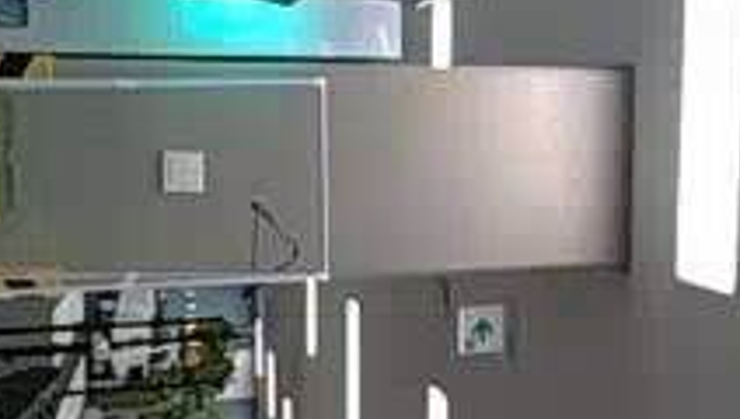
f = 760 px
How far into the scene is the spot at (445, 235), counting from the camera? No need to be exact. 2.6 m
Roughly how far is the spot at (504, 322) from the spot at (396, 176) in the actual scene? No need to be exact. 1.5 m
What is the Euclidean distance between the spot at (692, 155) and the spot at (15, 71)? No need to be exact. 2.0 m
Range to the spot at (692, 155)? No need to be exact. 2.3 m
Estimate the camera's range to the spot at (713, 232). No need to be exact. 2.2 m
